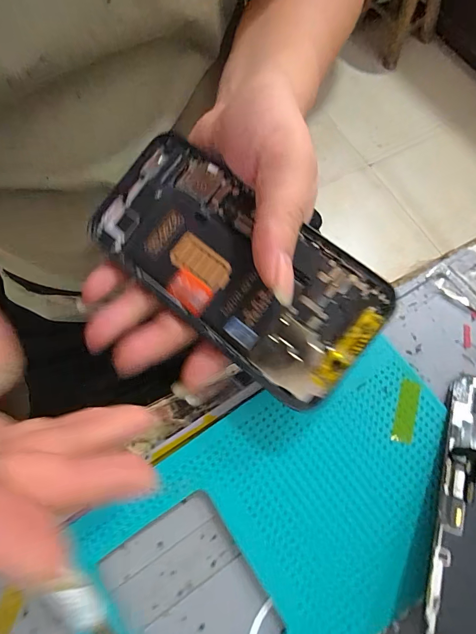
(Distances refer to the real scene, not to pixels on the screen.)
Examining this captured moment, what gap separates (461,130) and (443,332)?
1548mm

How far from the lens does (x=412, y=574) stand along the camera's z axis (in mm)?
158

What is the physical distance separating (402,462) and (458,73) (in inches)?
68.35

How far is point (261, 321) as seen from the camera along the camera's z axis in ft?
0.54

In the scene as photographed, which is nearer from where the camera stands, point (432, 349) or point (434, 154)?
point (432, 349)

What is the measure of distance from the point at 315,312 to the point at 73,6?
0.21 meters

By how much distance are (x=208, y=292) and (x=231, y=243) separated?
1.04 inches

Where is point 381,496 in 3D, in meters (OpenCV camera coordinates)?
(0.069, 0.086, 0.170)

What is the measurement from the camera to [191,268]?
0.17m

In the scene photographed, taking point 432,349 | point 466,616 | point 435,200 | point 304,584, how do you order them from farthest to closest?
1. point 435,200
2. point 432,349
3. point 304,584
4. point 466,616

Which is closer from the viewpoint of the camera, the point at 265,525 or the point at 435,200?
the point at 265,525

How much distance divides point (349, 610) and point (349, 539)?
2.7cm

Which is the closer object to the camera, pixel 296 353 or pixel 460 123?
pixel 296 353

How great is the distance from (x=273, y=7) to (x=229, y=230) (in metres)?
0.18

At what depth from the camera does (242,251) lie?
0.17 meters

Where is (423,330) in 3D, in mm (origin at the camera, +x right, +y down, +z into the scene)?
(105, 8, 200)

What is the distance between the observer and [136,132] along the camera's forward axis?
0.898 ft

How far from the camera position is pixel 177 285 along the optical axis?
0.567ft

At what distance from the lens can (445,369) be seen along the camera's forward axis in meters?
0.19

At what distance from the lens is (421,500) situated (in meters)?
0.17

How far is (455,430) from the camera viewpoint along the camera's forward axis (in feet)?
0.57

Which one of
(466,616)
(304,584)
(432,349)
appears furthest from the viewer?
(432,349)

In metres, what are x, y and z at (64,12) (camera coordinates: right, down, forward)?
(-0.097, -0.170, 0.196)
